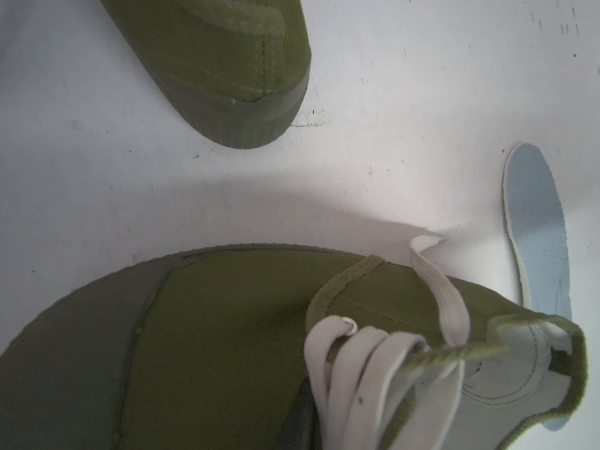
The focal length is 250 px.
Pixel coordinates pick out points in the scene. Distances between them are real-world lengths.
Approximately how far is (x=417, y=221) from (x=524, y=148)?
0.475ft

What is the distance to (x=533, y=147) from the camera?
9.03 inches

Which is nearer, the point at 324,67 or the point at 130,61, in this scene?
the point at 130,61

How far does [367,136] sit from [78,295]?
0.177 metres

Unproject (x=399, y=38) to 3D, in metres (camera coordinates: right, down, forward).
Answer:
(0.076, -0.130, 0.189)

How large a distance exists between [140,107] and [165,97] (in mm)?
12

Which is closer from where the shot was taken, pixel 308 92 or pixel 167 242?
pixel 167 242

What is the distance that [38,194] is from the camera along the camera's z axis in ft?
0.388

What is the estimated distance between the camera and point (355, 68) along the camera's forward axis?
0.175 meters

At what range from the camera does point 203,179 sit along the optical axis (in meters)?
0.139

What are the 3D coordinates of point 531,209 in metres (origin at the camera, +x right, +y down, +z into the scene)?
(0.216, -0.014, 0.221)

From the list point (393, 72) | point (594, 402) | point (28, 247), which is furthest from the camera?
point (594, 402)

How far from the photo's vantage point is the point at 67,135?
12.3 cm

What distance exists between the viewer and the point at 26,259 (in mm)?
115

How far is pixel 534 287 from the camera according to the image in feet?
0.701

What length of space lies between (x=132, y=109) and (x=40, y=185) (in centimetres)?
5.0

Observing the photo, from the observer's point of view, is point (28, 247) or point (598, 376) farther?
point (598, 376)

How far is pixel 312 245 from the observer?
0.507 feet

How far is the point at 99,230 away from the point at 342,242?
0.126 metres

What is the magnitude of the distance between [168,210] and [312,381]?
0.105 m

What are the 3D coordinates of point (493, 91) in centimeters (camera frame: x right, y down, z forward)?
(17.6, -11.4, 22.2)

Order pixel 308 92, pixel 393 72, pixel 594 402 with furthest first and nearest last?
1. pixel 594 402
2. pixel 393 72
3. pixel 308 92

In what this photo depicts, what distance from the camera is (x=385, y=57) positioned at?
18.4 centimetres
